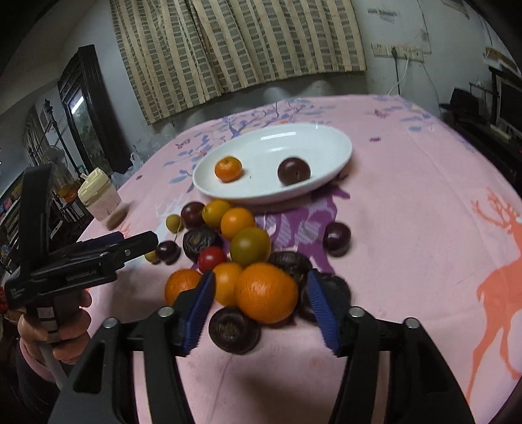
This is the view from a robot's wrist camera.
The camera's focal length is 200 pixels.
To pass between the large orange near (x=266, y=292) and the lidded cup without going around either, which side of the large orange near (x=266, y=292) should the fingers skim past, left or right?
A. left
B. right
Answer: A
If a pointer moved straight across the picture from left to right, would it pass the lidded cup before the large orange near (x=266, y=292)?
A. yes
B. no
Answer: A
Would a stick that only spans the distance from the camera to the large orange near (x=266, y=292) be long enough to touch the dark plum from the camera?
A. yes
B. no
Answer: B
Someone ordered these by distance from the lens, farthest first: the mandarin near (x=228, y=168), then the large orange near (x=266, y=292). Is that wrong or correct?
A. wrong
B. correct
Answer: B
